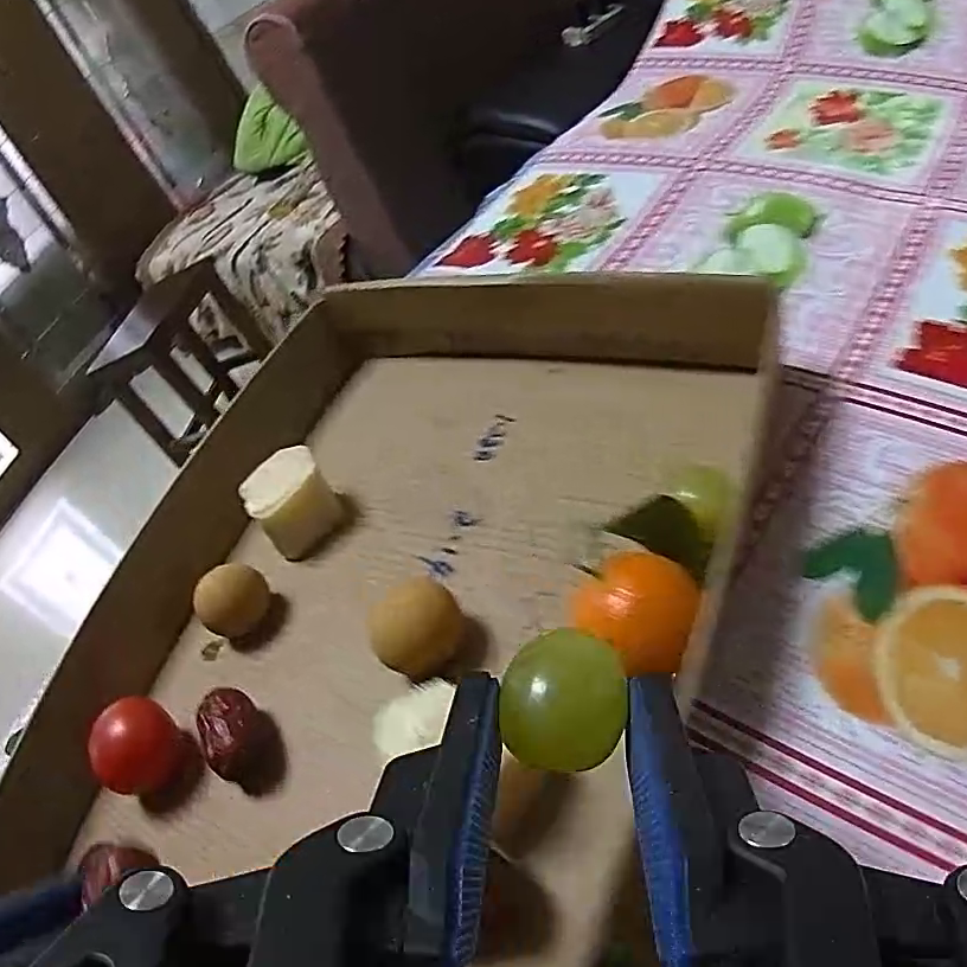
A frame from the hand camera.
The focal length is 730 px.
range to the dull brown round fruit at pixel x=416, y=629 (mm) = 196
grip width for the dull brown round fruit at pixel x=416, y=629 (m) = 0.028
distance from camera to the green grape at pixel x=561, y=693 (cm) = 11.5
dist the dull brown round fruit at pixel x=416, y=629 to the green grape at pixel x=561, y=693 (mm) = 90
